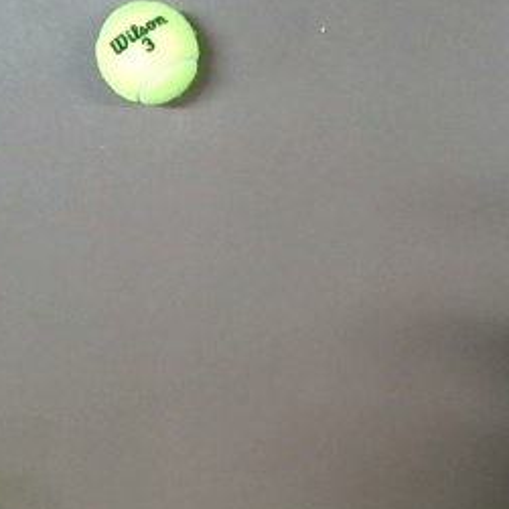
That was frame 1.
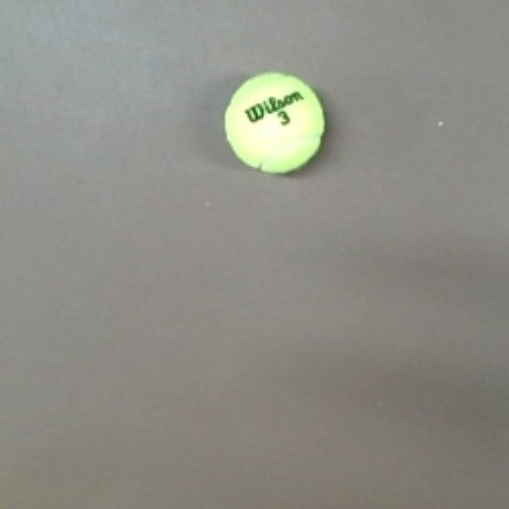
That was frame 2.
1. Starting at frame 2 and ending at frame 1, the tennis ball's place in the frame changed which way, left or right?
Left
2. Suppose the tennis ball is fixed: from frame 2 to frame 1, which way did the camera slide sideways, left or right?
Right
